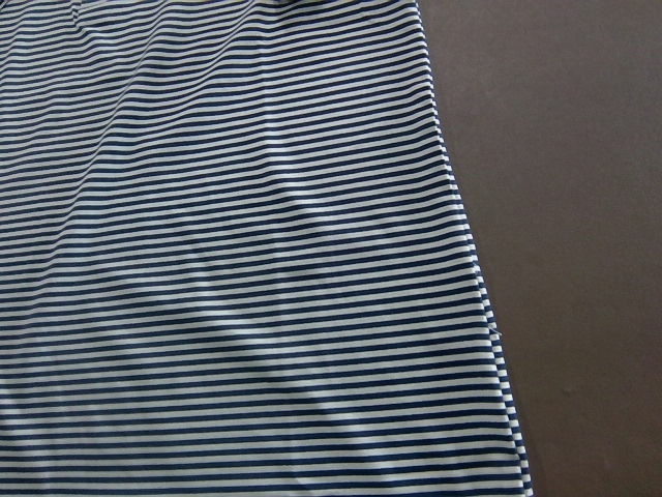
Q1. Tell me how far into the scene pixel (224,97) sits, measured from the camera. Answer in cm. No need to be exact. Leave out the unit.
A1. 34

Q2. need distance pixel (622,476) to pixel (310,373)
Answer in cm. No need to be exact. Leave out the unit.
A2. 17

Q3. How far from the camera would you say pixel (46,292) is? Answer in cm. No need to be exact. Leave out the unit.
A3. 32

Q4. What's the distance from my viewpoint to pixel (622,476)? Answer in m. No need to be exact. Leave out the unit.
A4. 0.24

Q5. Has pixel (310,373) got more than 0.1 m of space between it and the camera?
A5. yes

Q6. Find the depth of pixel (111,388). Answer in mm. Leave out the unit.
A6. 297

